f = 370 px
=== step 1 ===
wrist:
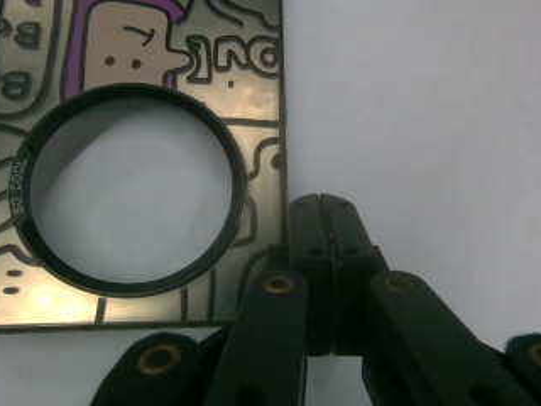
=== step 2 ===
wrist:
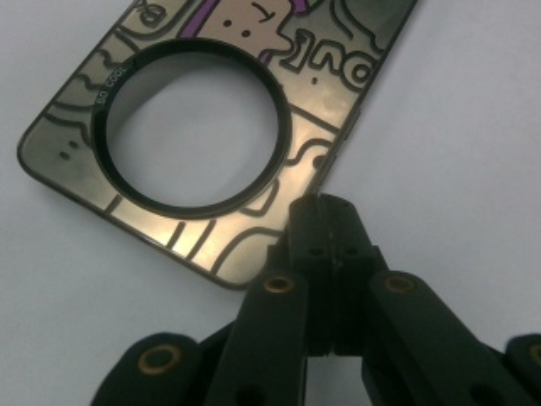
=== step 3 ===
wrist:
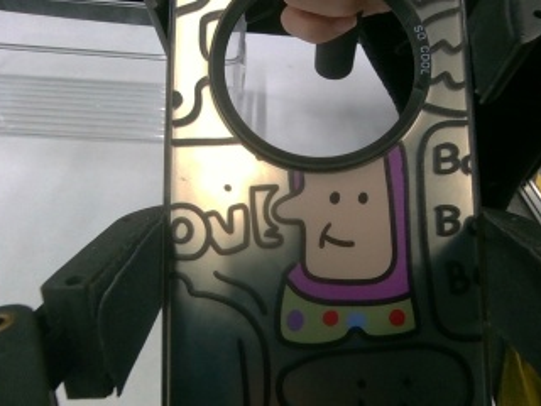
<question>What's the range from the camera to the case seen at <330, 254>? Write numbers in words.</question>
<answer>Eighty-one millimetres.</answer>
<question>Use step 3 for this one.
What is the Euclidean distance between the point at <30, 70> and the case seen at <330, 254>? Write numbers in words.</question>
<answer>Four hundred four millimetres.</answer>
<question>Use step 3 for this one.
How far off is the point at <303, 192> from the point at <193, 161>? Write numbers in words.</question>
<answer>Twenty-six millimetres.</answer>
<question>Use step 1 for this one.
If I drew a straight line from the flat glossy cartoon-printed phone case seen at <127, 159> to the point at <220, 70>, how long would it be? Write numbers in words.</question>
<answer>Thirty-four millimetres.</answer>
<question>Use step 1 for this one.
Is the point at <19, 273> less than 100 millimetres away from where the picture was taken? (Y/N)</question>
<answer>Y.</answer>
